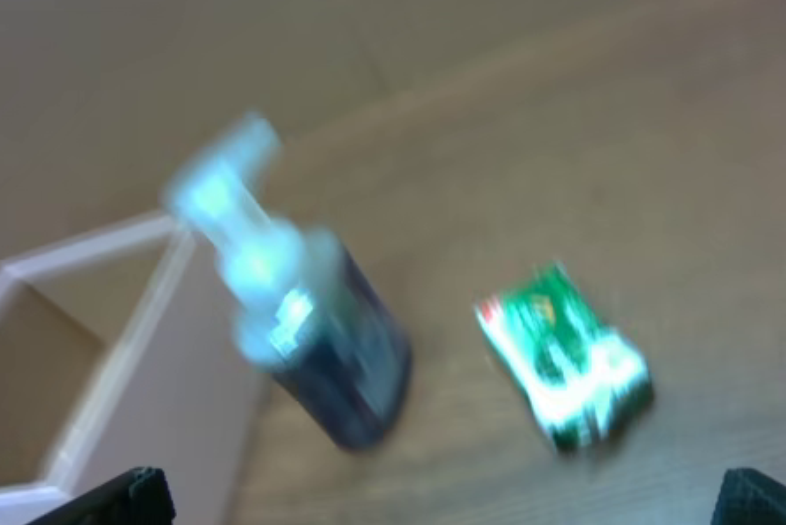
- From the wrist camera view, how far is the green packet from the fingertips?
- approximately 19.3 cm
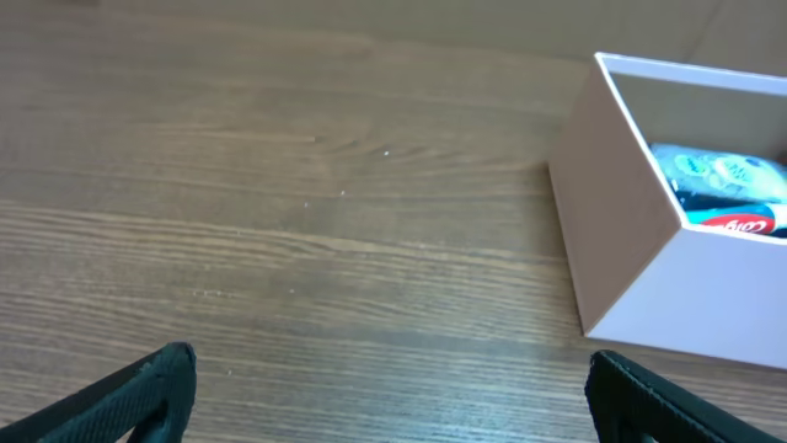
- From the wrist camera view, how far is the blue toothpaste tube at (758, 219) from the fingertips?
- approximately 30.4 cm
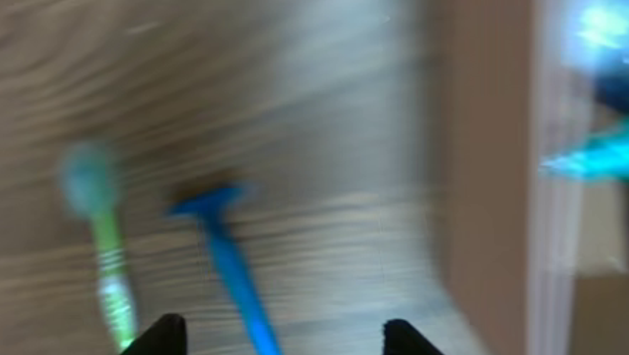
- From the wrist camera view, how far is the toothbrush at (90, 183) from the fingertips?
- approximately 17.2 cm
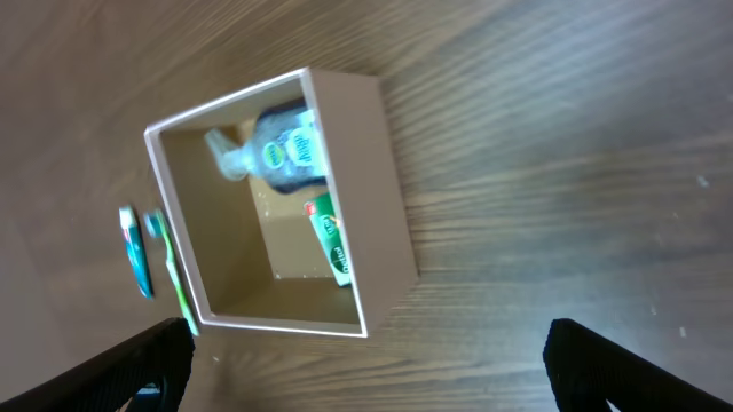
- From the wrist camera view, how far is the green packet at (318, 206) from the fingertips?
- approximately 25.9 cm
